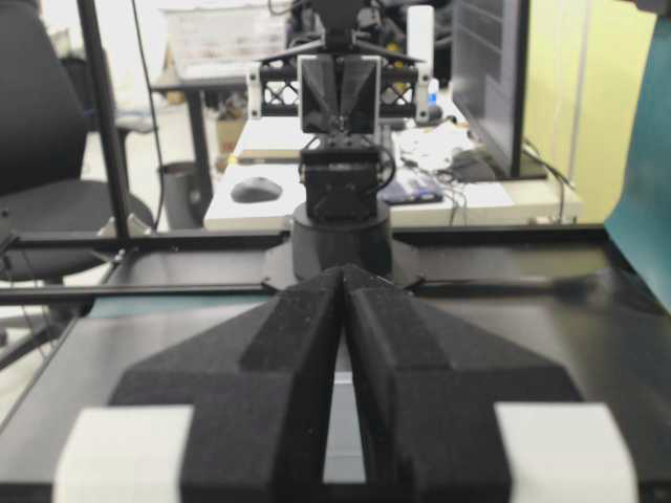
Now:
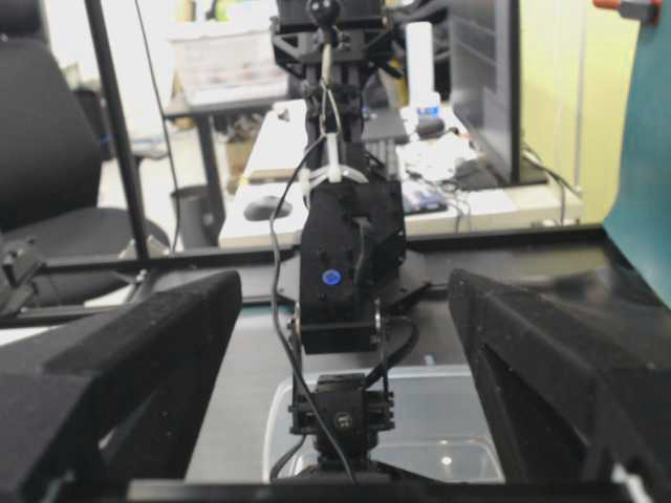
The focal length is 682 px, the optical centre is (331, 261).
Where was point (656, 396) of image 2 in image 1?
on the gripper
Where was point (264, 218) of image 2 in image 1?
[253, 201]
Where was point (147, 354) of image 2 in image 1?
on the gripper
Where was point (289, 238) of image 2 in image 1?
[278, 223]
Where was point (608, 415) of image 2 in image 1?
on the gripper
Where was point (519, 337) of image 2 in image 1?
on the gripper
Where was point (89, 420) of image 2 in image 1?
on the gripper
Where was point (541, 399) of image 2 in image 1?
on the gripper
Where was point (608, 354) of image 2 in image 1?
on the gripper
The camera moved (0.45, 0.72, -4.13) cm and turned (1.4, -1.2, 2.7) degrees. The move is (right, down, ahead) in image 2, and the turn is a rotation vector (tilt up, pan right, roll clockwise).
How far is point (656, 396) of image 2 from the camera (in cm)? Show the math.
Same point in image 1: it moves with the camera, so can't triangulate
Depth by eye ≈ 8.1 cm
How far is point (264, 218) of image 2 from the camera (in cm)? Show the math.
Same point in image 1: (253, 201)
Lens distortion: small
Corrected for the turn = (253, 201) rotated by (-1.4, 1.2, -2.7) degrees = (265, 221)
Parallax in y = 221 - 218 = 3 px, too small to triangulate
Depth by eye ≈ 118.7 cm
